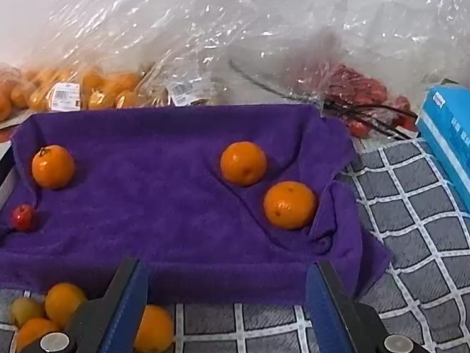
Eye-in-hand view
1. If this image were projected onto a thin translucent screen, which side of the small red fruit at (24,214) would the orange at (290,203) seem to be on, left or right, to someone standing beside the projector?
right
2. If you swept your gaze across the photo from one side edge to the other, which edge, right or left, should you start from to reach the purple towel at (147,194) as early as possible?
left
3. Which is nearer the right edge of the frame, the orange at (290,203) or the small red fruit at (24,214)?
the orange
